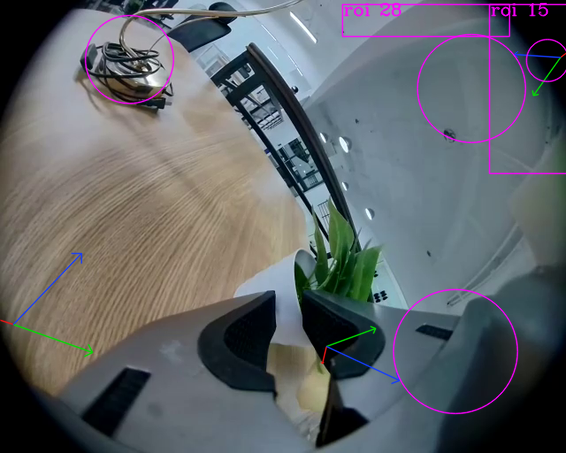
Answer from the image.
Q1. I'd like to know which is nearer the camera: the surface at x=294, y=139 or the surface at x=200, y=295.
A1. surface at x=200, y=295

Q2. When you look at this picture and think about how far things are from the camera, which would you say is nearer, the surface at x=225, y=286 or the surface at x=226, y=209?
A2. surface at x=225, y=286

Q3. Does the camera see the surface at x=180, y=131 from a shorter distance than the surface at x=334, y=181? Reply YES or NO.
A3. YES

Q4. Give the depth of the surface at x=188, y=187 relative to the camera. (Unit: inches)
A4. 6.1

